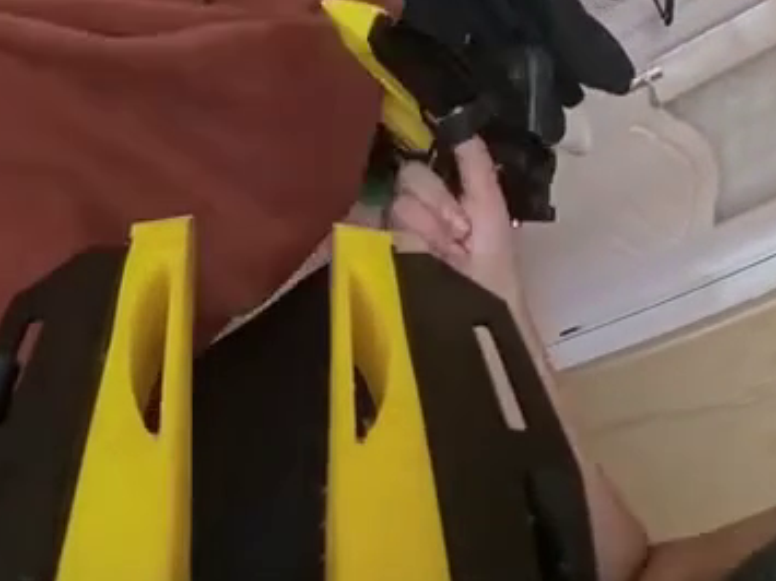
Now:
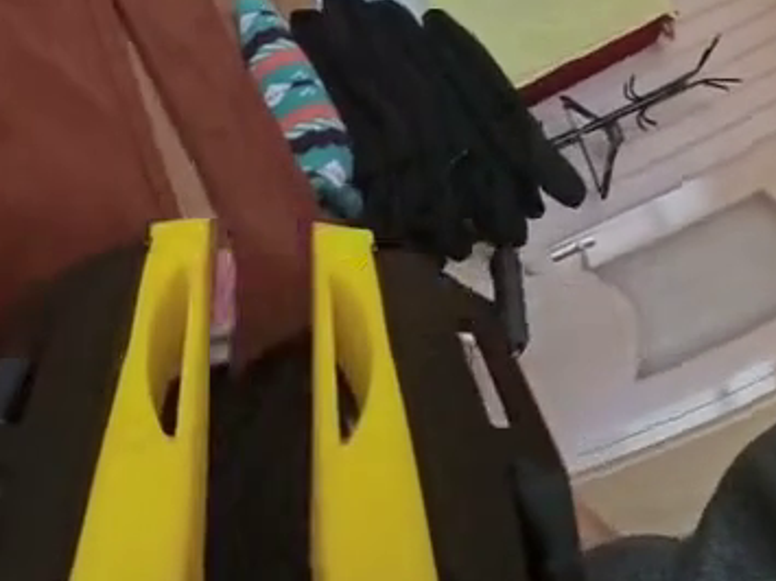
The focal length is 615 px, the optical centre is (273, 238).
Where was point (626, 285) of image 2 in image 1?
[698, 119]
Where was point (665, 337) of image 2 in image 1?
[744, 175]
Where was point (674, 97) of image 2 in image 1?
out of view
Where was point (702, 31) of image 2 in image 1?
out of view
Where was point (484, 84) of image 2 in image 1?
out of view
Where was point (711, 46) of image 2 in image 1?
out of view
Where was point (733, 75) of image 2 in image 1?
out of view
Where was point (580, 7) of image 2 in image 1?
out of view
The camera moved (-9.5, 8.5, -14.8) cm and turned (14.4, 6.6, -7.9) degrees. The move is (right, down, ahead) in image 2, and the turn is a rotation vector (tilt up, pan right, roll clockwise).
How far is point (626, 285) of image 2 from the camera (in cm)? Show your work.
In image 1: (698, 119)
Lens distortion: too large to triangulate
Depth ≈ 220.1 cm
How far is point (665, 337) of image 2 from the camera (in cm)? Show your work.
In image 1: (744, 175)
Lens distortion: too large to triangulate
Depth ≈ 214.5 cm
